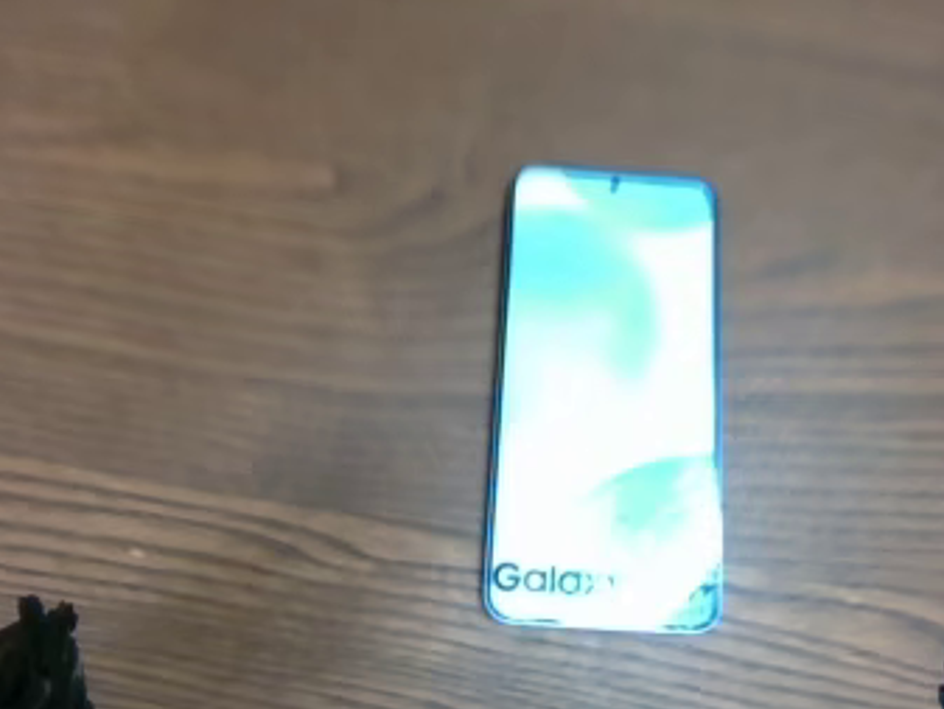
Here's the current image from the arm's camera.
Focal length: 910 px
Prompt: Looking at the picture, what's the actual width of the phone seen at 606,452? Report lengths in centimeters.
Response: about 7.5cm

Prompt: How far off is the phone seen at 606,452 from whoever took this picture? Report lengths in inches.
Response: about 11.9in

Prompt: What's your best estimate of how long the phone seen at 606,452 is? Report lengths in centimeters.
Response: about 15.8cm

